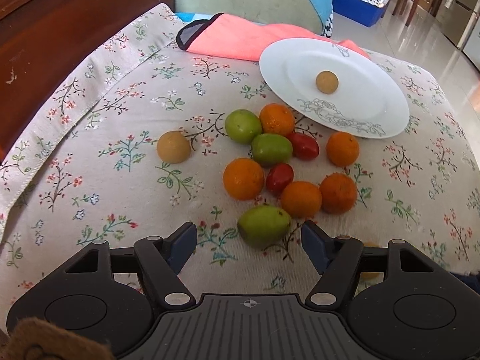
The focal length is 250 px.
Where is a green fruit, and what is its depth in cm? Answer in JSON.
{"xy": [262, 225], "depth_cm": 16.0}
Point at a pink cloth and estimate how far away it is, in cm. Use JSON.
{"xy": [233, 37], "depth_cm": 31.5}
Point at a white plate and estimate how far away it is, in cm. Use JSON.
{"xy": [368, 105], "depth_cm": 28.5}
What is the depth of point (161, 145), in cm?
19.3
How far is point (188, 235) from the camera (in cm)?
12.3
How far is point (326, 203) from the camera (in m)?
0.183
